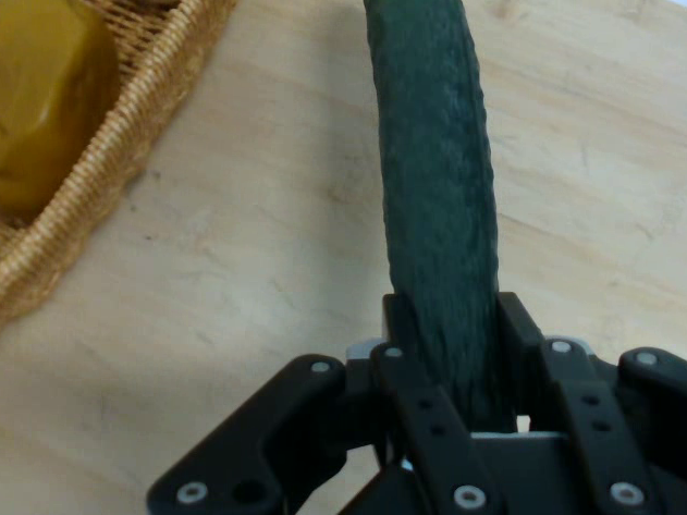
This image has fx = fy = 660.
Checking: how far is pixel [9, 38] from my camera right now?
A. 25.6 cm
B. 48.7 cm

A

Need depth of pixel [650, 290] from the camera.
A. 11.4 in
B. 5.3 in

A

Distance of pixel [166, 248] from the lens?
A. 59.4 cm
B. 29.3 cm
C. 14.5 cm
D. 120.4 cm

B

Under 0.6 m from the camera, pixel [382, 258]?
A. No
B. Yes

B

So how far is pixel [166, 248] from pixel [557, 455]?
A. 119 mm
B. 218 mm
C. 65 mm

B

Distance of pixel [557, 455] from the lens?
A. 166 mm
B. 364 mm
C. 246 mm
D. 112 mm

D

